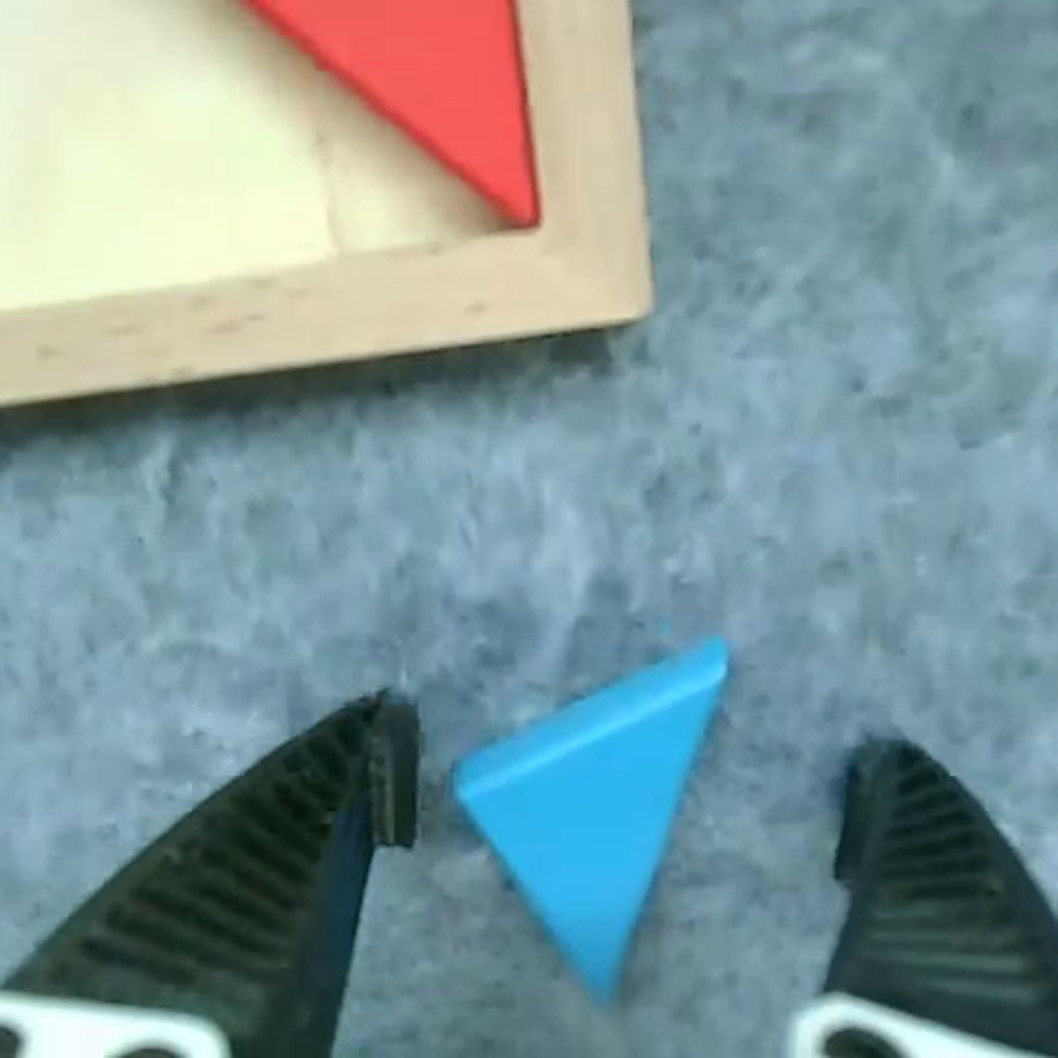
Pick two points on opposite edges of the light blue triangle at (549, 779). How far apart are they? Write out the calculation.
Real size: about 2.3 cm
Edge pixels: (473, 753), (669, 821)
Size in pixels = sqrt((669 - 473)^2 + (821 - 753)^2) = 207 px
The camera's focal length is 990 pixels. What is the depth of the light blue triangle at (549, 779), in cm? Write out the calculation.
Distance from the camera = focal length * real size / size in pixels = 990 * 2.3 / 207 = 11.0 cm
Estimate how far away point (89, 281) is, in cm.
10.4
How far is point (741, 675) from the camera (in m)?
0.111
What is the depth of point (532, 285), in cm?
9.3
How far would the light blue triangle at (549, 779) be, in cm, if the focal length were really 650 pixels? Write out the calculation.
Distance from the camera = focal length * real size / size in pixels = 650 * 2.3 / 207 = 7.2 cm
